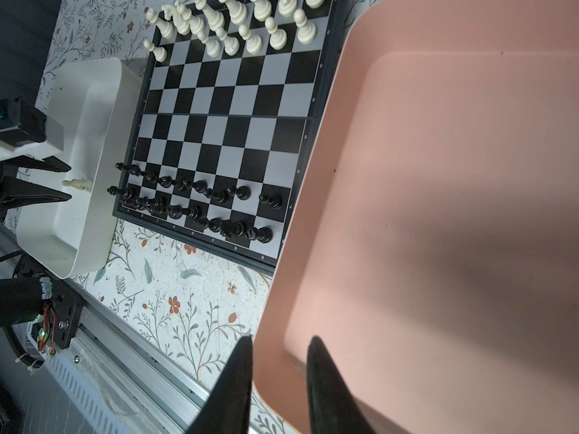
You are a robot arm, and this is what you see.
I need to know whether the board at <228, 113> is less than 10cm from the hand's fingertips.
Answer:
No.
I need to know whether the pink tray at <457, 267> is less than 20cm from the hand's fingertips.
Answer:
Yes.
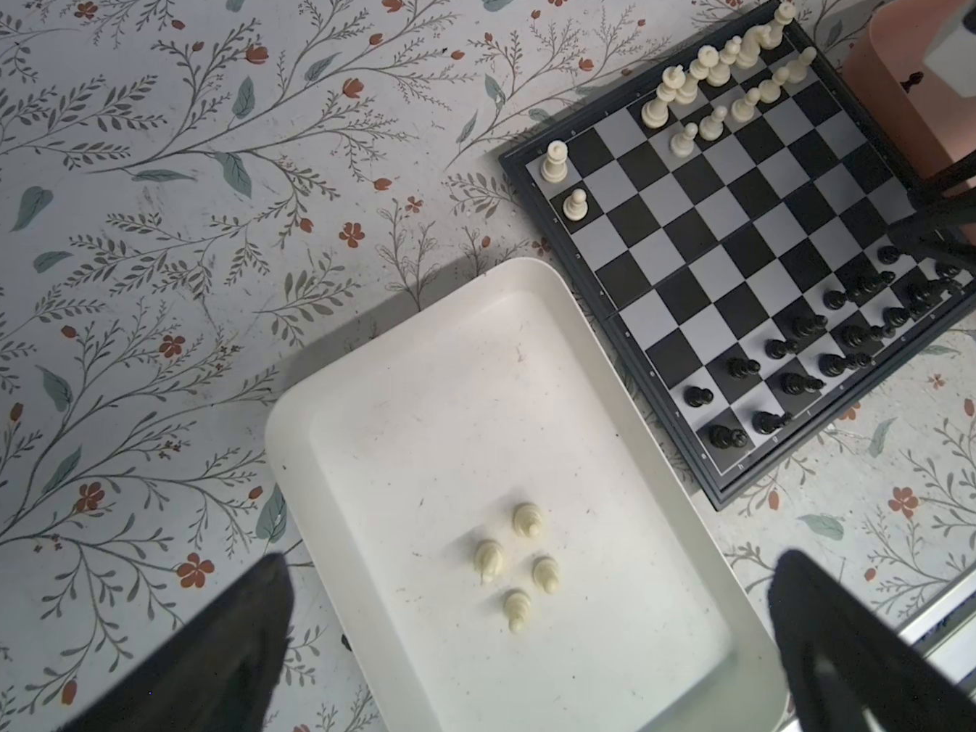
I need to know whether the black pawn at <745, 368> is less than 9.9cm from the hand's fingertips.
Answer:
No.
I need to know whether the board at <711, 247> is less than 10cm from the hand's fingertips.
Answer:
No.
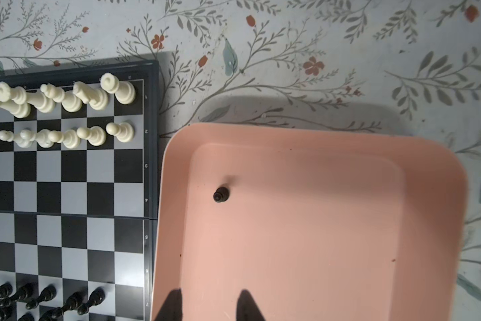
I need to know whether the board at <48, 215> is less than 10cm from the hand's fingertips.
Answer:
No.
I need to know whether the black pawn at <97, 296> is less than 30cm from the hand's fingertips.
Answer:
Yes.
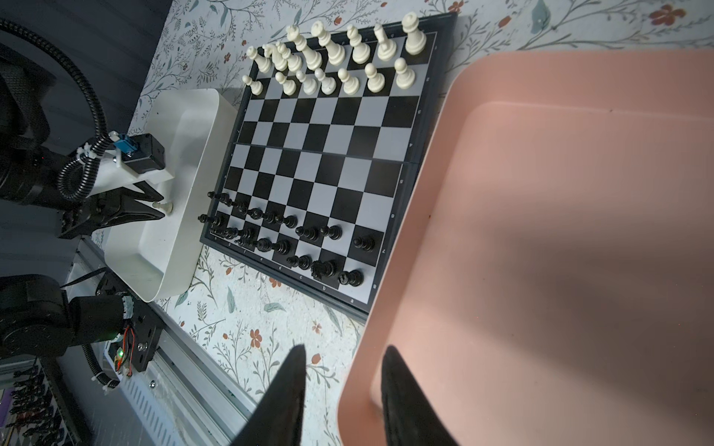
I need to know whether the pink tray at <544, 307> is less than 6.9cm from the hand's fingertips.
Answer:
No.
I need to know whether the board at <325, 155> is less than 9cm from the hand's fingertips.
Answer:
No.
